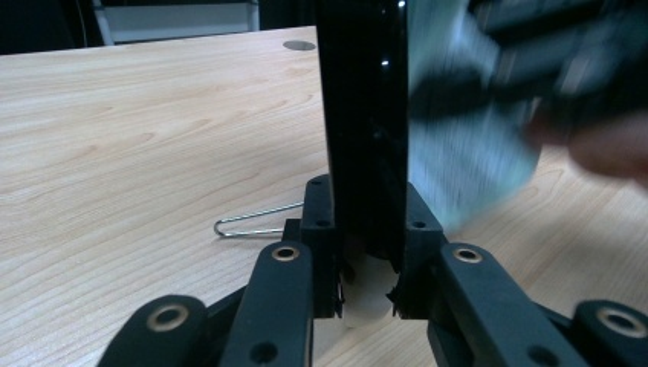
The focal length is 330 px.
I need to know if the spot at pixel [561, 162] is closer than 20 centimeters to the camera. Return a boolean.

false

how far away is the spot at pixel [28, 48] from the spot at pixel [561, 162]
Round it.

They're about 179 centimeters apart.

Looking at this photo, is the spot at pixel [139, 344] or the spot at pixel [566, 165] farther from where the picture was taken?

the spot at pixel [566, 165]

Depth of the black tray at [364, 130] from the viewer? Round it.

The camera is 7 centimeters from the black tray at [364, 130].

